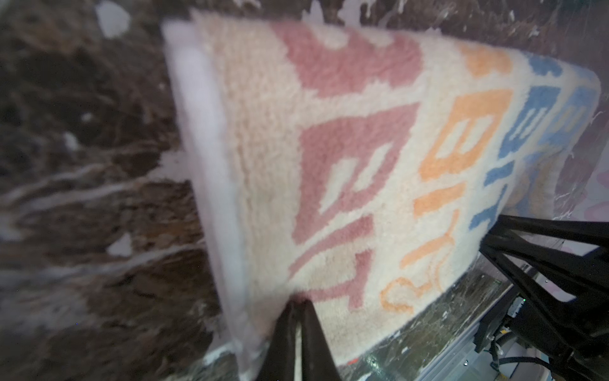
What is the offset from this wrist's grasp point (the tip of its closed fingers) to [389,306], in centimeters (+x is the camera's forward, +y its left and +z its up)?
(1.6, -4.9, -0.5)

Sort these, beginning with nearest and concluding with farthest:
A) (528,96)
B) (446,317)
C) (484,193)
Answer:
1. (528,96)
2. (484,193)
3. (446,317)

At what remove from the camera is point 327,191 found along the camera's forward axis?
6.4cm

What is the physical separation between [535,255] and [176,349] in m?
0.21

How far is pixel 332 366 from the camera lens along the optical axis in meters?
0.06

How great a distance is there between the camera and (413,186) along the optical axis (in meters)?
0.08

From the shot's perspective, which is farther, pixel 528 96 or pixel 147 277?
pixel 528 96

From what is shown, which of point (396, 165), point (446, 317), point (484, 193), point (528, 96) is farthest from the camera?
point (446, 317)

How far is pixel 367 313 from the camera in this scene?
102mm

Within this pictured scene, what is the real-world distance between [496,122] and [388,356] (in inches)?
7.26

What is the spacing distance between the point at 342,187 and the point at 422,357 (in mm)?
269

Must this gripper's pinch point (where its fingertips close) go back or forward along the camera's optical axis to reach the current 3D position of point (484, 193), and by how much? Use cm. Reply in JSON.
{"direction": "forward", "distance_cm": 2.6}

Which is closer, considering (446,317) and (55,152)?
(55,152)

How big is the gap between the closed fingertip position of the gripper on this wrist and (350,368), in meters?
0.10

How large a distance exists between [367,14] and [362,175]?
0.05 metres

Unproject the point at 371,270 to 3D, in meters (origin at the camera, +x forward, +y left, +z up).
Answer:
(0.093, -0.033, -0.033)

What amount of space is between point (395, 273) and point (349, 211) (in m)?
0.05

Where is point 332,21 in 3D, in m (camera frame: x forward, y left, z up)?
(0.069, -0.012, 0.051)

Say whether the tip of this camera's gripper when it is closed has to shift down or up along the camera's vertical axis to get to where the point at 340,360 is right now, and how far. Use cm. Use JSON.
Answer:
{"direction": "down", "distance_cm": 3.0}

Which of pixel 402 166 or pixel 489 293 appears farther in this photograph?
pixel 489 293

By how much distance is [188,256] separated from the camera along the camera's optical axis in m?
0.07

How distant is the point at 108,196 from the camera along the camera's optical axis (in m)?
0.06

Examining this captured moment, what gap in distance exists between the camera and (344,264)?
0.275ft

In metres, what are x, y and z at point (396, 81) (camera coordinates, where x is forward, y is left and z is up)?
(0.057, -0.027, 0.027)

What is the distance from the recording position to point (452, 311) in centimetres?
23.5

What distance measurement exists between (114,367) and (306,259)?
70mm

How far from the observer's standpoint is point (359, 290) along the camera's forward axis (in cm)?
9.5
